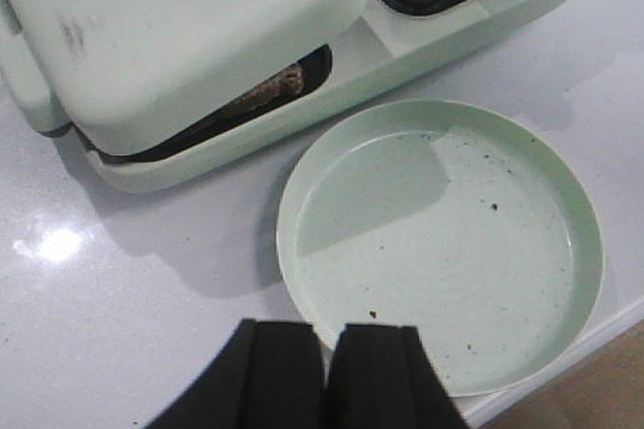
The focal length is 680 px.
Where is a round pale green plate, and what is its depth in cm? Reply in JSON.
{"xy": [432, 217], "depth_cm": 40.7}
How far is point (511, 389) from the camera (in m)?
0.36
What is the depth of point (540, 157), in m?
0.42
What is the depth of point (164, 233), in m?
0.40
